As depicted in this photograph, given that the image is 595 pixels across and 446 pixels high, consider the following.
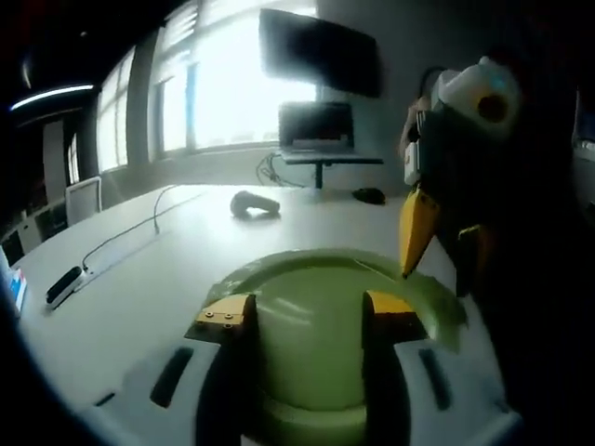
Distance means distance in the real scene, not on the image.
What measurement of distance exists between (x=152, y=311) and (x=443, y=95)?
36.5 cm

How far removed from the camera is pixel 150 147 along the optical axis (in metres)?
1.50

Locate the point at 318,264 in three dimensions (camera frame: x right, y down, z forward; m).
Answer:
(0.013, 0.042, 0.160)

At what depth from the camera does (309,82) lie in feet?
2.22

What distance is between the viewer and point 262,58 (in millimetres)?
552

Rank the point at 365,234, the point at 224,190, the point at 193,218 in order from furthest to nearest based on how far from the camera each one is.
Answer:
the point at 224,190 > the point at 193,218 > the point at 365,234

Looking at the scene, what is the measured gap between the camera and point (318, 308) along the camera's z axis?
0.12m

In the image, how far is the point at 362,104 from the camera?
96.1cm

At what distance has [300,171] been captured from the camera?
1109 mm

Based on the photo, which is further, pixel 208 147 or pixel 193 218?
pixel 208 147

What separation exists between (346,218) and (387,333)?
15.13 inches

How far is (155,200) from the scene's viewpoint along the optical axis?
2.136ft

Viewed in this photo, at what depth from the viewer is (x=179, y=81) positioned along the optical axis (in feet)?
4.19

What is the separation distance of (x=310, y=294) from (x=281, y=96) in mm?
1353

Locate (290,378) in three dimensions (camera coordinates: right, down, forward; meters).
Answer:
(-0.006, 0.081, 0.071)

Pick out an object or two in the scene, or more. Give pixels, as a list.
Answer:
- white table [121, 297]

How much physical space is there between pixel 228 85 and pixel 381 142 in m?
1.20

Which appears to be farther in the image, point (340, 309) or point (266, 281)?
point (266, 281)
